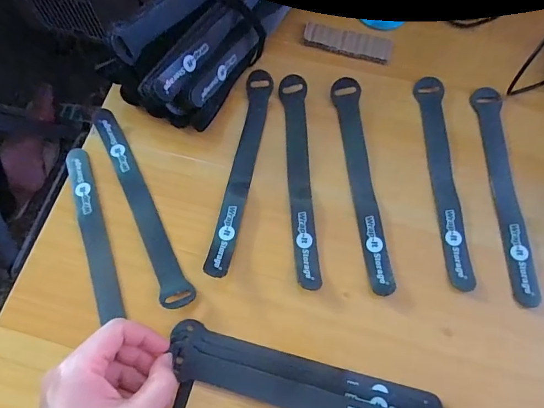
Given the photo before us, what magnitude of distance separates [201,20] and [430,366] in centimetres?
34.4

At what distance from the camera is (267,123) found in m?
0.38

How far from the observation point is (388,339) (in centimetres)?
30.6

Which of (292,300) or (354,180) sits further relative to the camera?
(354,180)

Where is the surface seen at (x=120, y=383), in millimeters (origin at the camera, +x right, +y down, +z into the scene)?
(-105, 125, 278)

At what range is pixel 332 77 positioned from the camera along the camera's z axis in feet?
1.31

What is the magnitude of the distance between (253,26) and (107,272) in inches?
10.19

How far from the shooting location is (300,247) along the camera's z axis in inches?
12.99

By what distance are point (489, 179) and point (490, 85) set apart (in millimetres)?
111

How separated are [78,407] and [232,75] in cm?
29.1

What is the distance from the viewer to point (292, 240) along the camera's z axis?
333 mm

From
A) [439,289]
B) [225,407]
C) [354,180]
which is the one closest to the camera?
[225,407]

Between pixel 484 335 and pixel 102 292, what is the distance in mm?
300

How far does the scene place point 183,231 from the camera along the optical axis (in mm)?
339

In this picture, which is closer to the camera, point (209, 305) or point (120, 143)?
point (209, 305)

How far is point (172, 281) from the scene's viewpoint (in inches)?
12.42

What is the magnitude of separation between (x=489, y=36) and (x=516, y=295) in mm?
300

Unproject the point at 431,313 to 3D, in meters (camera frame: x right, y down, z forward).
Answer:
(0.125, 0.086, 0.314)

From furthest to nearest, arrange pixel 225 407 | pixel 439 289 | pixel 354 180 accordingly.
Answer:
pixel 354 180 > pixel 439 289 > pixel 225 407

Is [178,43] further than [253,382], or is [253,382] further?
[178,43]

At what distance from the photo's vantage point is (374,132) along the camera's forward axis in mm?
377

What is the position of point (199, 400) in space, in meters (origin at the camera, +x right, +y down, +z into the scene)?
(-0.053, 0.142, 0.289)

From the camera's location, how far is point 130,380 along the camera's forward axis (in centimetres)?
28.1
